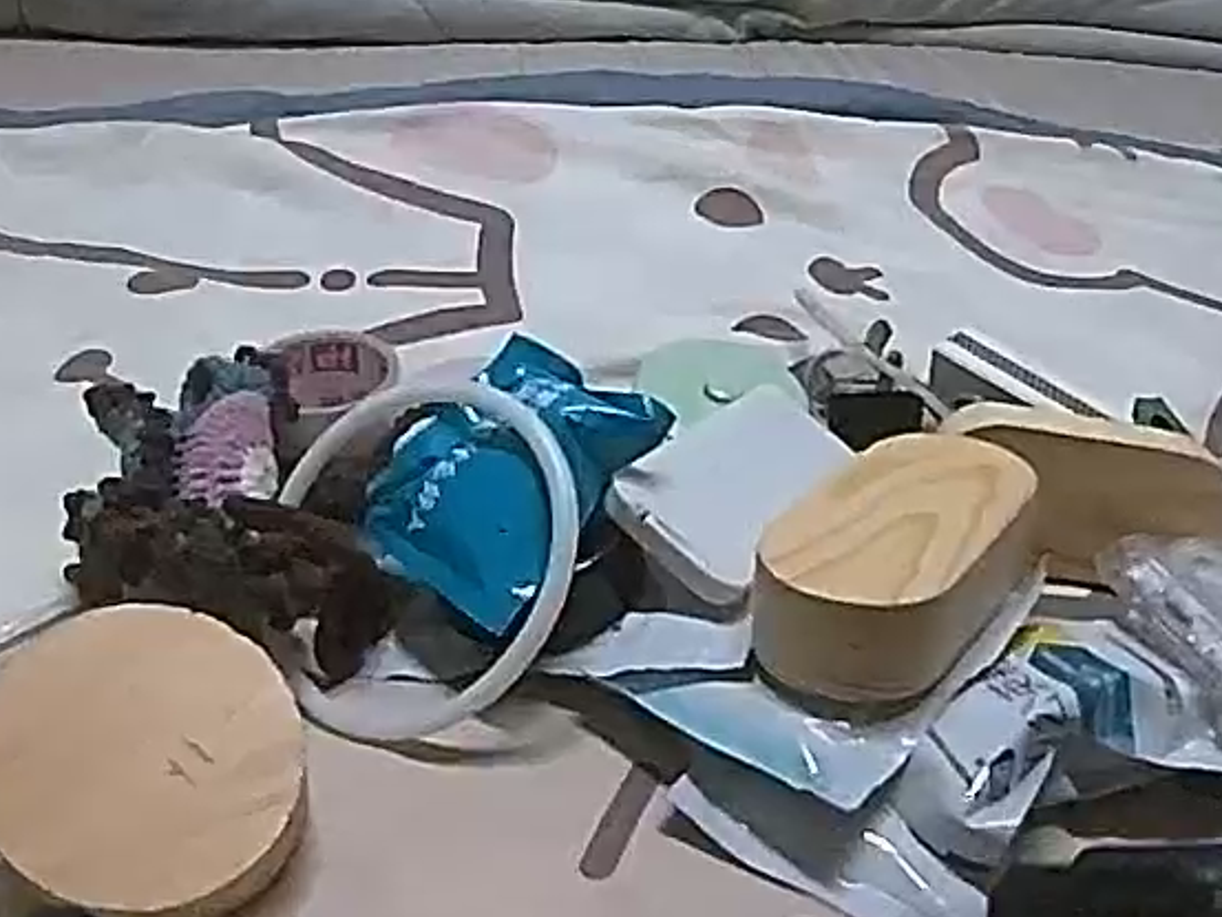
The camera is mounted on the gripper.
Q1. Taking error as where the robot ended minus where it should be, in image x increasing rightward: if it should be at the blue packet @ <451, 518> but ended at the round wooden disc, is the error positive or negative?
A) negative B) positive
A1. A)

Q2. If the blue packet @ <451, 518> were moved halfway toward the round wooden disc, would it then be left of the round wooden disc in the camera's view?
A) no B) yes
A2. A)

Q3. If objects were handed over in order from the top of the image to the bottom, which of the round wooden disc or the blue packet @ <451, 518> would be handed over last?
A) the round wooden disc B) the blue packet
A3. A)

